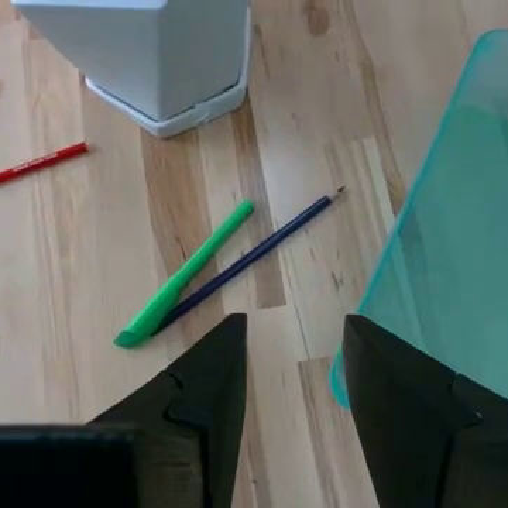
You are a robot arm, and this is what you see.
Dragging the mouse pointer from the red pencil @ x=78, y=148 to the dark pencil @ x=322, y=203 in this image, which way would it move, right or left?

right

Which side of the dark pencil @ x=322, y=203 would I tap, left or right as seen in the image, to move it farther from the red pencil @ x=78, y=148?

left

